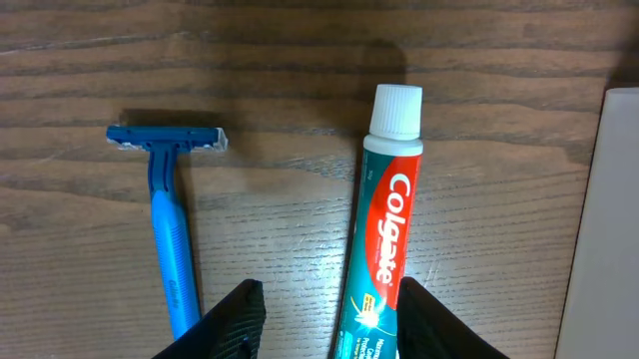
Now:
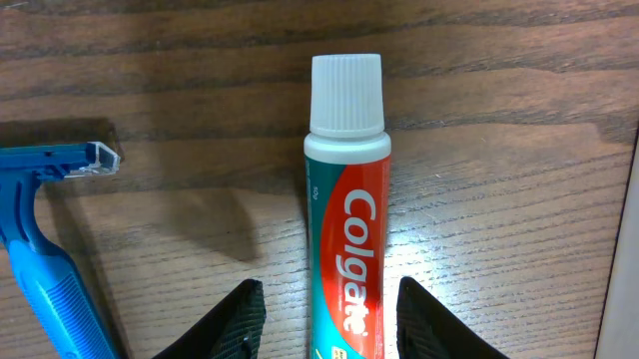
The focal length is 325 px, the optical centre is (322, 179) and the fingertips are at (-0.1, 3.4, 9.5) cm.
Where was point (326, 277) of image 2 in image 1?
[368, 237]
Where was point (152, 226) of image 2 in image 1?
[238, 194]
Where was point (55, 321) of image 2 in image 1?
[169, 254]
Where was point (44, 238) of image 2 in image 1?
[175, 192]
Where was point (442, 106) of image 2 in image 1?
[457, 125]
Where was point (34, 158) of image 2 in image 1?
[180, 134]
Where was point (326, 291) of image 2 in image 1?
[367, 248]
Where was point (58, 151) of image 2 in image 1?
[195, 131]
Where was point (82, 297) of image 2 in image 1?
[186, 242]
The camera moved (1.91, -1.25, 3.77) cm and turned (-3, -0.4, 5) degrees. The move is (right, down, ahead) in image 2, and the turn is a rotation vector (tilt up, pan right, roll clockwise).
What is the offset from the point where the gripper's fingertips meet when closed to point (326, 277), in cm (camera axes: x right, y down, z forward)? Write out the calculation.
In image 1: (368, 237)
Lens distortion: small
Corrected for the turn = (368, 237) rotated by (3, 0.4, -5) degrees = (374, 215)
Disparity in y = 215 - 277 = -62 px
Pixels from centre = 215 - 179 = 36 px
Depth = (focal length * move down - pixels from centre * move ahead) / disparity = (325 * (-1.25) - 36 * 3.77) / (-62) = (-406.25 - 135.72) / (-62) = -541.97 / (-62) = 8.7 cm
Right of the camera = (x - centre x) * depth / focal length = (326 - 322) * 8.7 / 325 = 0.1 cm
Down from the camera = (y - centre y) * depth / focal length = (277 - 179) * 8.7 / 325 = 2.6 cm
Offset = (right, down, depth) - fingertips = (0.1, 2.6, 8.7) - (-0.1, 3.4, 9.5) = (0.2, -0.8, -0.8) cm
Between the fingers? yes
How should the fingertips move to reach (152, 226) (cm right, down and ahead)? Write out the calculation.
In image 1: (238, 194)
Lens distortion: small
Corrected for the turn = (238, 194) rotated by (3, 0.4, -5) degrees = (241, 184)
Disparity in x = 241 - 152 = 89 px
Pixels from centre = 241 - 322 = -81 px
Depth = (focal length * move right - pixels from centre * move ahead) / disparity = (325 * 1.91 - (-81) * 3.77) / 89 = (620.75 - (-305.37)) / 89 = 926.12 / 89 = 10.4 cm
Right of the camera = (x - centre x) * depth / focal length = (152 - 322) * 10.4 / 325 = -5.4 cm
Down from the camera = (y - centre y) * depth / focal length = (226 - 179) * 10.4 / 325 = 1.5 cm
Offset = (right, down, depth) - fingertips = (-5.4, 1.5, 10.4) - (-0.1, 3.4, 9.5) = (-5.3, -1.9, 0.9) cm
Between the fingers? no
